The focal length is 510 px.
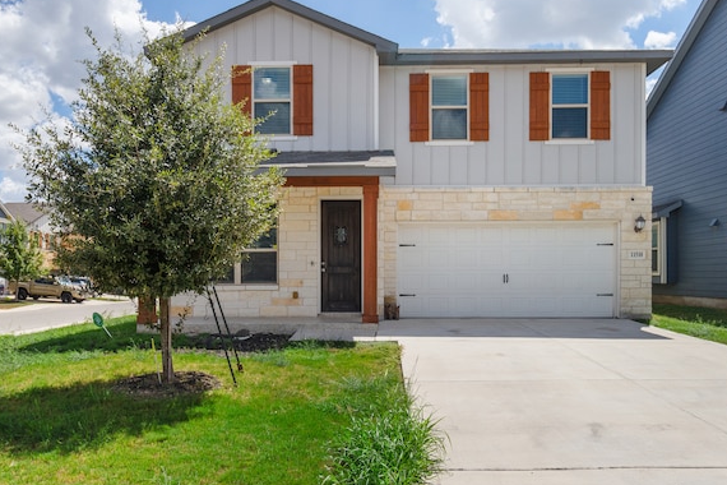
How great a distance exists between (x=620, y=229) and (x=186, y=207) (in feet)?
30.5

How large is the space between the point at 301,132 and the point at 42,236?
5.77m

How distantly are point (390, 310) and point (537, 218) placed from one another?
143 inches

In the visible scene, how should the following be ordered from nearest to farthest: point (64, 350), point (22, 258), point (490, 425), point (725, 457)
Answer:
point (725, 457) < point (490, 425) < point (64, 350) < point (22, 258)

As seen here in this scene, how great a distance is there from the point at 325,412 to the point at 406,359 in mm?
2447

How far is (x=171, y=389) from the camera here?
5.16 metres

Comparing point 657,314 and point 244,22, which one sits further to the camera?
point 657,314

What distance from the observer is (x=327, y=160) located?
9.29 meters

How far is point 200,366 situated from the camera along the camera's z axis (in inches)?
247

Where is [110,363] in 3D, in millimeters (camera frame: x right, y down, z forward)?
(-3335, 1588, 6589)

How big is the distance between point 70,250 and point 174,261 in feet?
3.37

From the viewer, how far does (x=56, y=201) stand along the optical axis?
4.65 m

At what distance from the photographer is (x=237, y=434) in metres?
3.92

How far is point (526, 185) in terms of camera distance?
35.2 feet

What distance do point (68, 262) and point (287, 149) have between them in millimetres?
5969

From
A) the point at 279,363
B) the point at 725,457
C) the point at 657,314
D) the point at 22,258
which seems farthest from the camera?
the point at 22,258

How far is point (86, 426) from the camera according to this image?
4.09 meters

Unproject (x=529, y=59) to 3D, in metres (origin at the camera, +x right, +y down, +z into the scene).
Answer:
(3.43, -3.78, 10.57)

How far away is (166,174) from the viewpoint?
173 inches

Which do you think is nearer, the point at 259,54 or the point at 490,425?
the point at 490,425

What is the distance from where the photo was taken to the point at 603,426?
13.8ft

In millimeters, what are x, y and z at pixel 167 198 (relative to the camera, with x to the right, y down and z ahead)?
(-1745, -391, 4495)

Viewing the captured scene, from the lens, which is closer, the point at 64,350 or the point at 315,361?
the point at 315,361
